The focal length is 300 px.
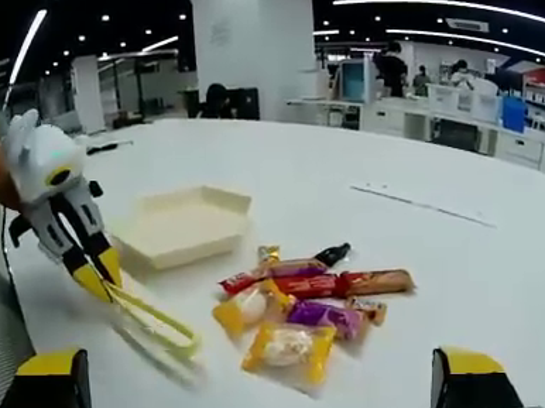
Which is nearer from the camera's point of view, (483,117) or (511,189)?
(511,189)

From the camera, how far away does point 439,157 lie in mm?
813

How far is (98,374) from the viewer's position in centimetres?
19.8

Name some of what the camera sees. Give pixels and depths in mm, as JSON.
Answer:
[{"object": "snacks", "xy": [322, 316], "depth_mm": 247}, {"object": "tray", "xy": [185, 223], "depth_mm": 454}]

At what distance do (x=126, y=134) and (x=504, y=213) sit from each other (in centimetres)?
165.7

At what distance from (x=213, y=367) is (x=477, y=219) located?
483mm

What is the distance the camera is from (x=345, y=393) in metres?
0.19

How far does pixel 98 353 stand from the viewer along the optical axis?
0.725 feet

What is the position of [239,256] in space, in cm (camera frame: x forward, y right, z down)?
(37.5, -4.2, 6.7)

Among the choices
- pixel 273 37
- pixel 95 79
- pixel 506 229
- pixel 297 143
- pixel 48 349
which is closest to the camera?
pixel 48 349

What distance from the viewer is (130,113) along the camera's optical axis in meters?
5.55

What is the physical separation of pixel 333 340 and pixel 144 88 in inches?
249.59

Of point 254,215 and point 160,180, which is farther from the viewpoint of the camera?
point 160,180

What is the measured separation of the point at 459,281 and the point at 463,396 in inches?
11.60

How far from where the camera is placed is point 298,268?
1.044 feet

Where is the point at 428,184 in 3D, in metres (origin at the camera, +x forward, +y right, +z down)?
(0.596, 0.345, -0.048)

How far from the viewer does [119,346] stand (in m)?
0.23

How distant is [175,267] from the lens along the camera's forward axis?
35.4 cm
